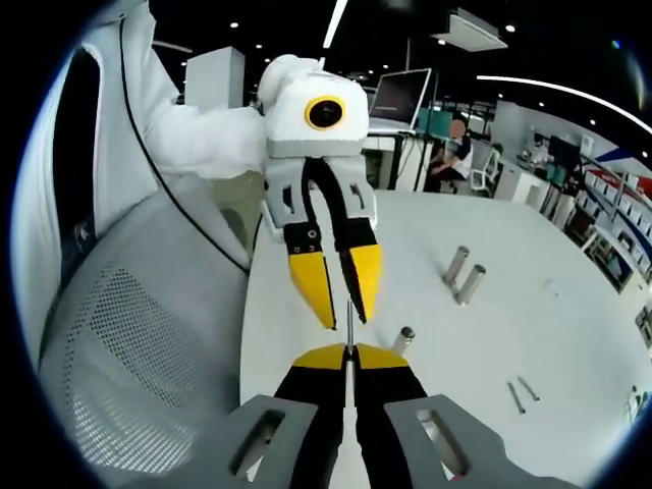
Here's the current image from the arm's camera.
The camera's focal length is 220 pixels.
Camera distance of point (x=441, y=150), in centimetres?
approx. 208.8 centimetres
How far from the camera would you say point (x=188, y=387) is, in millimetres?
approx. 141 millimetres
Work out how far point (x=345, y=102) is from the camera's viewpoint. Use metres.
approx. 0.116 metres
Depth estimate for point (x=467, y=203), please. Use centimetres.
approx. 60.9 centimetres
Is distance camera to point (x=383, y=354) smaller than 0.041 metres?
no
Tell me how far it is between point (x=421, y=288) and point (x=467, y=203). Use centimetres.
approx. 47.7 centimetres
